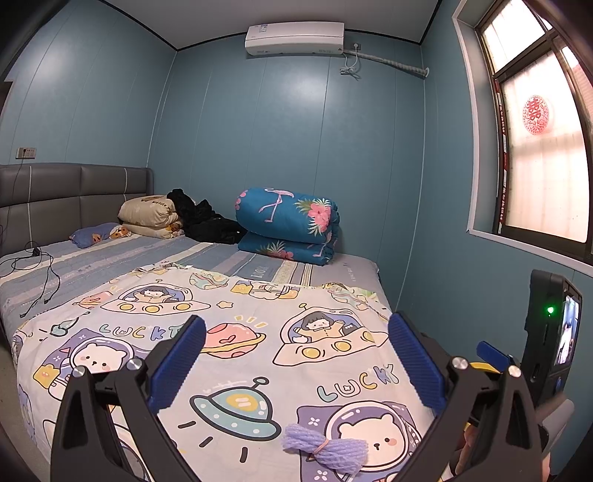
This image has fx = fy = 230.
Along the viewing direction, how far away is the cartoon bedsheet at 259,307? I need it in meters.
Approximately 0.733 m.
Distance of the point at 392,410 relative to the cartoon bedsheet at 259,307? I need it in meters.
0.518 m
Assess if the point at 382,414 is at a larger distance from the camera than the point at 266,205. True or false?
false
Compute the depth of the point at 261,163 in camera coordinates. I need it in meters.
The depth is 1.806 m.
what's the real distance the point at 463,129 to the point at 261,163
I need it in meters.
About 1.541 m, straight-line.
Camera distance of the point at 238,359? I need it in meters.
Maybe 0.471 m.
I need to know: is the point at 392,410 nearer the camera than the point at 463,129 is? True or false?
true
Distance between the point at 266,205 and the point at 238,359 please
I need it in meters.
The distance is about 1.029 m.
